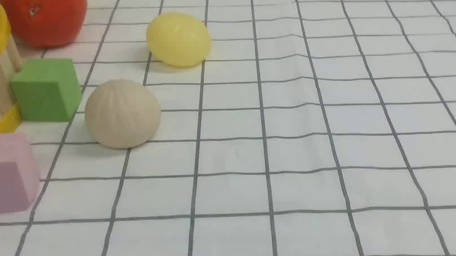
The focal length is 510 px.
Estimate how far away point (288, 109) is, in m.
0.40
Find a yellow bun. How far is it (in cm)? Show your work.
Location: (178, 39)
Endpoints: (146, 40), (211, 40)
Apparent span = 211 - 146 = 65 px
Physical span ≈ 5.5 cm
Distance from the camera = focal length * physical span / apparent span = 510 * 5.5 / 65 = 43.2 cm
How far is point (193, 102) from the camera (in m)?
0.41
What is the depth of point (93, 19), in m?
0.52
